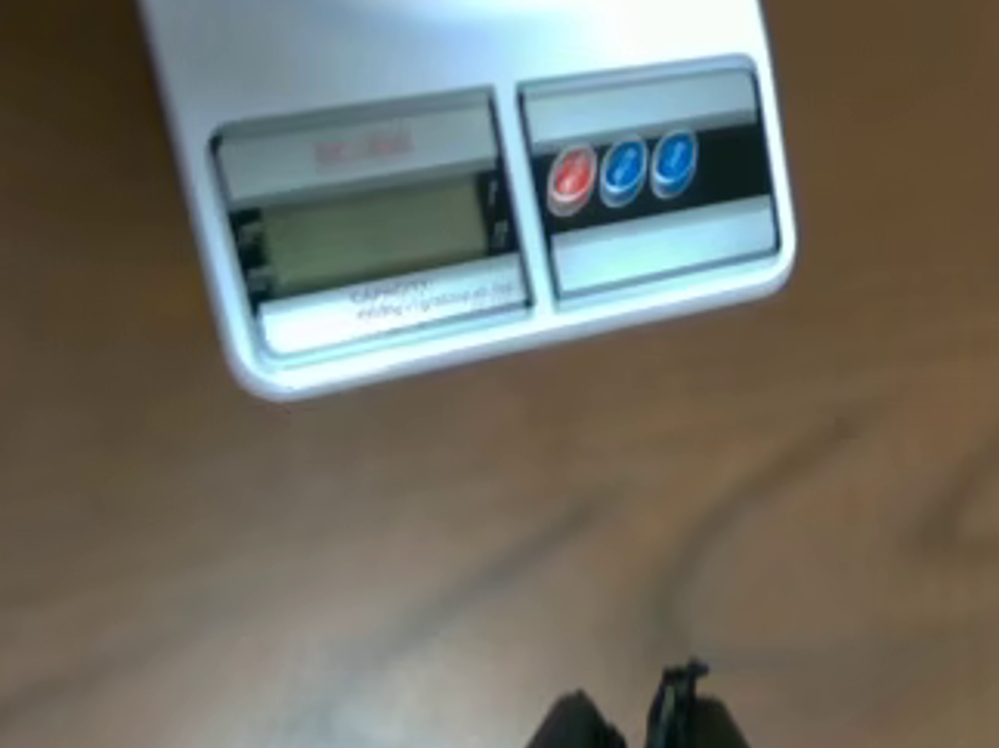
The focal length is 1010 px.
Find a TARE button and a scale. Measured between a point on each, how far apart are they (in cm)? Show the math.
TARE button: pixel (675, 165), depth: about 26.8 cm
Scale: pixel (468, 78), depth: about 24.7 cm
Difference across the image: about 5.4 cm
Depth difference = 26.8 - 24.7 = 2.1 cm
Distance = sqrt(difference across the image^2 + depth difference^2) = sqrt(5.4^2 + 2.1^2) = 5.8 cm
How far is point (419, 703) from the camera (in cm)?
26.5
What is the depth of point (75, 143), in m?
0.237
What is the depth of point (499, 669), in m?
0.272
